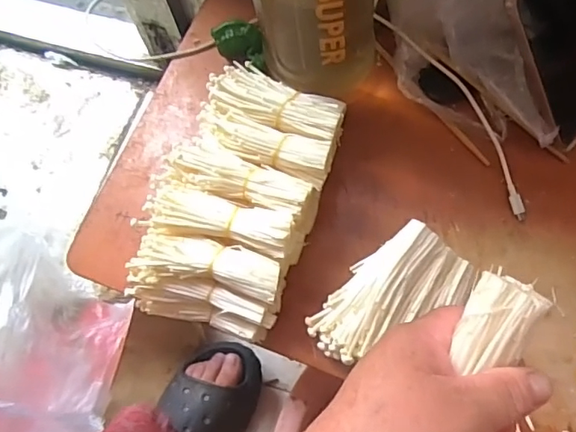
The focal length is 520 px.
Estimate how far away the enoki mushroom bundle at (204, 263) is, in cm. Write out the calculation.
Edges: (140, 245), (283, 283)
True span ≈ 11.7 cm
Apparent span = √((283 − 140)² + (283 − 245)²) = 148 px
Distance from the camera = focal length × true span / apparent span = 520 × 11.7 / 148 = 41.1 cm
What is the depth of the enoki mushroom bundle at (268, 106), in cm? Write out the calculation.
Edges: (209, 76), (341, 128)
True span ≈ 12.1 cm
Apparent span = √((341 − 209)² + (128 − 76)²) = 142 px
Distance from the camera = focal length × true span / apparent span = 520 × 12.1 / 142 = 44.3 cm
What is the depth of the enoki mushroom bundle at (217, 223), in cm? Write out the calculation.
Edges: (152, 206), (301, 243)
True span ≈ 12.1 cm
Apparent span = √((301 − 152)² + (243 − 206)²) = 154 px
Distance from the camera = focal length × true span / apparent span = 520 × 12.1 / 154 = 40.9 cm
